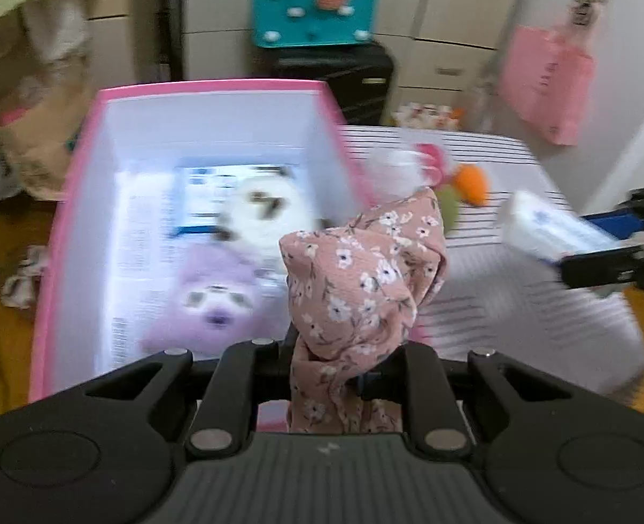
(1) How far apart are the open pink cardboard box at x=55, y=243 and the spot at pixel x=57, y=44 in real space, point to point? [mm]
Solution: 1015 millimeters
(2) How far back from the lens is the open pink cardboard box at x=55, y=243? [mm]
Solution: 198 millimeters
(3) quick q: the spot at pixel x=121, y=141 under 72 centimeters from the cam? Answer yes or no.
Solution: yes
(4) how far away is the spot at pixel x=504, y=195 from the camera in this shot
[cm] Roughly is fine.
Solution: 46 centimeters
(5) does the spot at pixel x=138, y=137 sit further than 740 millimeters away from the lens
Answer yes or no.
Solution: no
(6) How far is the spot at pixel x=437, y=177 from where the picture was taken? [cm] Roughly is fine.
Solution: 41 centimeters
